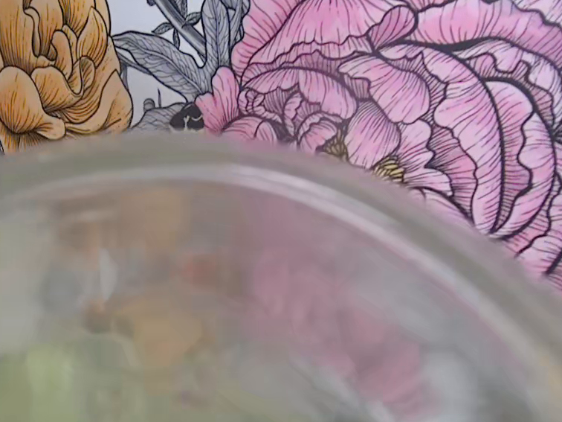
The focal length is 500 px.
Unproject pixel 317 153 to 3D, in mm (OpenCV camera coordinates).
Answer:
(24, -39, 421)

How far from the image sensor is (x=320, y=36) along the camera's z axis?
40.8 cm

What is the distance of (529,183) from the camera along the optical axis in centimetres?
37.9

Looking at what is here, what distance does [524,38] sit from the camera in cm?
36.9

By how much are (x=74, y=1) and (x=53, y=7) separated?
0.096 ft

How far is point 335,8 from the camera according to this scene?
1.316 ft

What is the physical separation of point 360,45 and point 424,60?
4.4 cm

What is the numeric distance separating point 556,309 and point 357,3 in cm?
23.4

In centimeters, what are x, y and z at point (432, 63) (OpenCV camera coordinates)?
(9.4, -8.8, 38.7)

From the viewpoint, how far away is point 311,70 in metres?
0.41

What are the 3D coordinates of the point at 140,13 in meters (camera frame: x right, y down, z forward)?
(-0.128, -0.162, 0.452)

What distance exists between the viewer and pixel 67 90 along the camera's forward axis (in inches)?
19.50

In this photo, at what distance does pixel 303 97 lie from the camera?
0.42 meters

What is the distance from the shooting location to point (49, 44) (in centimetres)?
49.3

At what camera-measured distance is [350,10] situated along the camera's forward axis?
0.40 m

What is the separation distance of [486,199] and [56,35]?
405 millimetres
